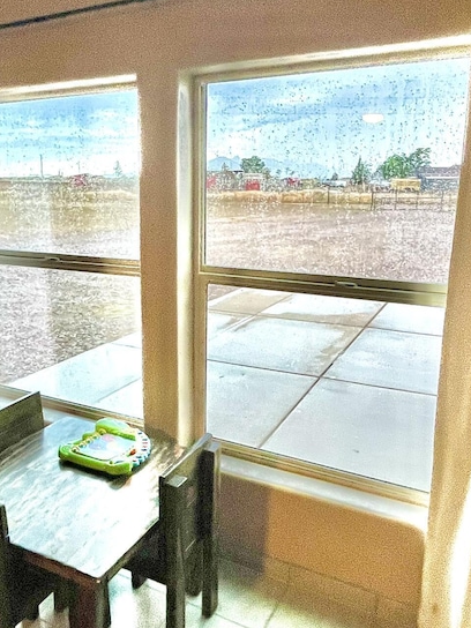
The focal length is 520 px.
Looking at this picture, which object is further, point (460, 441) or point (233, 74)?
point (233, 74)

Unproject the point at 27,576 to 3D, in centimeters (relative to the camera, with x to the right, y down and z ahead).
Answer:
(-60, 75, 146)

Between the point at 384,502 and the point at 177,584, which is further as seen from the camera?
the point at 384,502

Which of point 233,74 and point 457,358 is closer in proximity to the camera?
point 457,358

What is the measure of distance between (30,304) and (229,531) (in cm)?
148

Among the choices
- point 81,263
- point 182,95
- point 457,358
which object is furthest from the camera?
point 81,263

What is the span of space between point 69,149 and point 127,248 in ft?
1.73

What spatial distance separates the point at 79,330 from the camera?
2605mm

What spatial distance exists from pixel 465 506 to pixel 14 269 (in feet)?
6.99

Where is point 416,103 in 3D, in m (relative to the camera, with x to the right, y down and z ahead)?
(0.56, -0.66, 1.69)

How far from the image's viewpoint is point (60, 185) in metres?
2.30

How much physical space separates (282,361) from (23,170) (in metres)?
1.71

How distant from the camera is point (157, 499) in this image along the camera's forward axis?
157 centimetres

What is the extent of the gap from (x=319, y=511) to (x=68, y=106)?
1.91m

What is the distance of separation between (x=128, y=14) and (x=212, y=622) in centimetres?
211

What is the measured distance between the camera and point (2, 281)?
2587mm

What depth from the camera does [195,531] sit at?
1668 millimetres

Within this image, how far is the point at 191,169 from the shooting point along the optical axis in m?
1.91

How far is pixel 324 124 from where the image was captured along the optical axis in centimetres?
179

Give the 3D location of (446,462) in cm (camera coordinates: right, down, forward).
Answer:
(60, 43, 158)

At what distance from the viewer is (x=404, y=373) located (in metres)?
2.60

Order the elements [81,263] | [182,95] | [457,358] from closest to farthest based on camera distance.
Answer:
[457,358]
[182,95]
[81,263]

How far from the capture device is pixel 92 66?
1.87 meters
